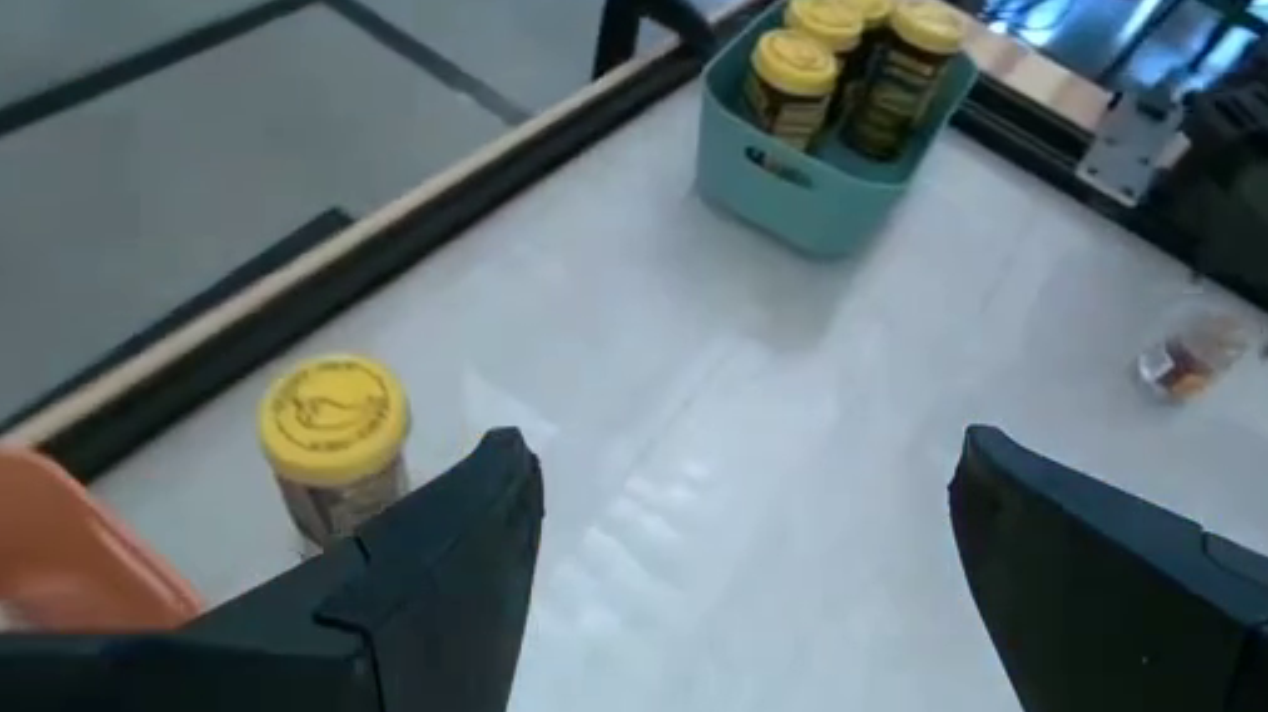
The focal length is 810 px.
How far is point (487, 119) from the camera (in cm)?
180.8
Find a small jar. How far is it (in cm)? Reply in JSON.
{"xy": [920, 46], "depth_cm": 52.9}
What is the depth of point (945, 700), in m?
0.374
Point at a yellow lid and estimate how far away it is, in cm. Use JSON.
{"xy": [337, 414], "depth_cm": 28.2}
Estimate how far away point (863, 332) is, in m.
0.504
